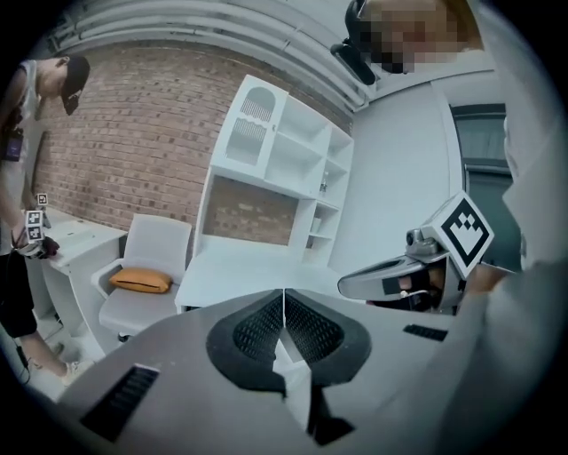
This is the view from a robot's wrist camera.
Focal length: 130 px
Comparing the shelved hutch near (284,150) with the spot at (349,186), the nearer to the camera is the shelved hutch near (284,150).
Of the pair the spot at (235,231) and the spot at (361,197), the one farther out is the spot at (361,197).
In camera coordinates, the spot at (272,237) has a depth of 118.4 centimetres.
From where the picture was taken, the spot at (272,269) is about 78.6 centimetres away.
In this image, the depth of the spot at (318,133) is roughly 100.9 centimetres.
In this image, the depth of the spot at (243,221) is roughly 104.3 centimetres.
